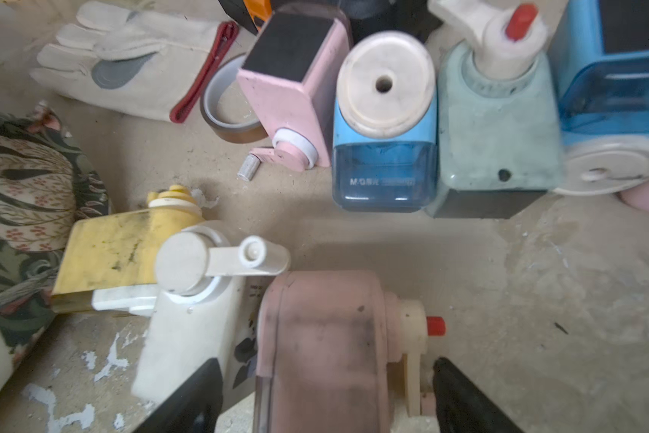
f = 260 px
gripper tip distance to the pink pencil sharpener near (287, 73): 5.5 inches.
